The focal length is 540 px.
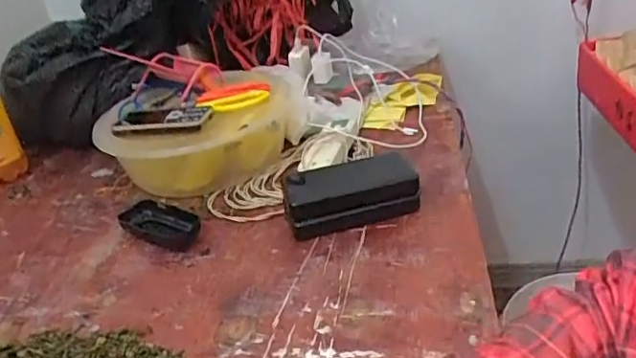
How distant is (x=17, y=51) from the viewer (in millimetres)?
900

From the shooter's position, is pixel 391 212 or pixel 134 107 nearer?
pixel 391 212

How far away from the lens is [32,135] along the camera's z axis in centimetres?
94.7

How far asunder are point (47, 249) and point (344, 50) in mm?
558

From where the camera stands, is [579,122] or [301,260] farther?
[579,122]

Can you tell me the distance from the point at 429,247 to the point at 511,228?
0.899 metres

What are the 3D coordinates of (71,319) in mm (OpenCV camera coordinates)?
(-252, 143, 551)

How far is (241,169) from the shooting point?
2.439 ft

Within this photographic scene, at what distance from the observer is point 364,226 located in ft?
2.016

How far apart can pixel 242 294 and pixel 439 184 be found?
29.2cm

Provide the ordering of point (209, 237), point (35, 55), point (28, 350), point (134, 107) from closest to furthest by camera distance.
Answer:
point (28, 350) → point (209, 237) → point (134, 107) → point (35, 55)

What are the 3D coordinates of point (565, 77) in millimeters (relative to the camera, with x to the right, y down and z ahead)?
(522, -215, 1137)

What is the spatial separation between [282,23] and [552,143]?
69.8cm

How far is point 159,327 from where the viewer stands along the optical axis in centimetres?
52.6

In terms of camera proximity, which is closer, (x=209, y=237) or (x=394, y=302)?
(x=394, y=302)

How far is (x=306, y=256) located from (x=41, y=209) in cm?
41.6

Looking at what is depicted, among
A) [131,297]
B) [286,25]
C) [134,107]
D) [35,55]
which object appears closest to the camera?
[131,297]

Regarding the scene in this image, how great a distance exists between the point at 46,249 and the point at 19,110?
36.8cm

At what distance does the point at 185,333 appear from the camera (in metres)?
0.519

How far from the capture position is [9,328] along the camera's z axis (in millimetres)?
549

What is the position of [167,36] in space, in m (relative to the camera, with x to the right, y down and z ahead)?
(-0.264, -0.249, 0.946)

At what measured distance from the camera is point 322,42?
0.900 metres

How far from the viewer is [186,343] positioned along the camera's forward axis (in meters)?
0.509
